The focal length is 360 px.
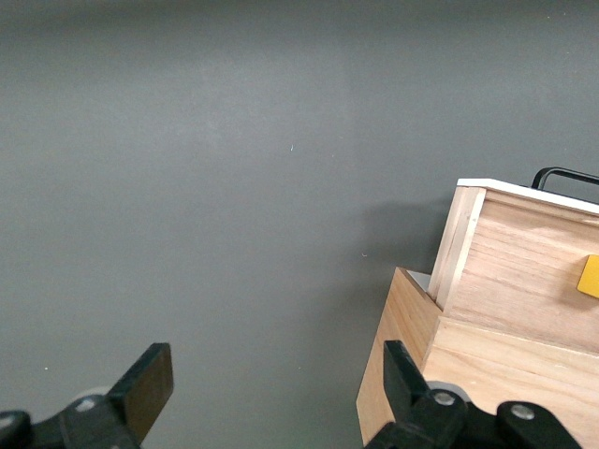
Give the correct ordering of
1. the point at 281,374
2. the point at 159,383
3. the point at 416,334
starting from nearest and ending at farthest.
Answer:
the point at 159,383 → the point at 416,334 → the point at 281,374

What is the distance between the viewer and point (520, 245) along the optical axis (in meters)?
0.450

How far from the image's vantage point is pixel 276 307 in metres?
0.616

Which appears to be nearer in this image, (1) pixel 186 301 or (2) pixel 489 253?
(2) pixel 489 253

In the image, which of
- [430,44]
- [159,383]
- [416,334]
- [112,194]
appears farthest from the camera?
[112,194]

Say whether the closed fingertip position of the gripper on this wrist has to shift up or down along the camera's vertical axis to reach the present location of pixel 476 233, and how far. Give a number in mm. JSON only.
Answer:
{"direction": "up", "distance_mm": 56}

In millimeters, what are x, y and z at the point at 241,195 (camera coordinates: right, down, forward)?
(-99, -54, 584)

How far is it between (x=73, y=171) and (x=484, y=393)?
664 mm

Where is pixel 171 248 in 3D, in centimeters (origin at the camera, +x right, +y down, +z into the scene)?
(-21.8, 3.3, 60.4)

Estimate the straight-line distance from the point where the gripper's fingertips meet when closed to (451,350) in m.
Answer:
0.291

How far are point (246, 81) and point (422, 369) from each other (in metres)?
0.463

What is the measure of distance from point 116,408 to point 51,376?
711 mm

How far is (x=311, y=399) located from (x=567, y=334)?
16.18 inches

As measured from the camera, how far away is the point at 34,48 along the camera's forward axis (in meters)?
0.553

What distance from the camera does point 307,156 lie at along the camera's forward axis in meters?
0.569

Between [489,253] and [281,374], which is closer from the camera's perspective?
[489,253]

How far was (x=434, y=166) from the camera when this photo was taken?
564 millimetres

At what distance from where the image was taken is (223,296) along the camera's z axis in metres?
0.616

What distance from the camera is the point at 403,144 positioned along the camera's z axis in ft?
1.837

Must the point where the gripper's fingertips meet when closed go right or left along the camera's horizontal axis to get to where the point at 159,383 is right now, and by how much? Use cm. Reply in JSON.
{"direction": "left", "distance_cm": 4.4}

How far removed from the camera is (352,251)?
593mm

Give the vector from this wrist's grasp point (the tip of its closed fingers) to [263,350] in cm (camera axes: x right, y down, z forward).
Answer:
(-5.8, 15.0, 46.8)

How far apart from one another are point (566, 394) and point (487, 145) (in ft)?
1.145

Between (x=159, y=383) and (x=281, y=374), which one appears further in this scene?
(x=281, y=374)

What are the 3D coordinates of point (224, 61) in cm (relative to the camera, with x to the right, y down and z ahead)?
(-11.9, -25.4, 54.7)

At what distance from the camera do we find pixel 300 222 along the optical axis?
58.8 centimetres

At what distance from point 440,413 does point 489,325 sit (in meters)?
0.428
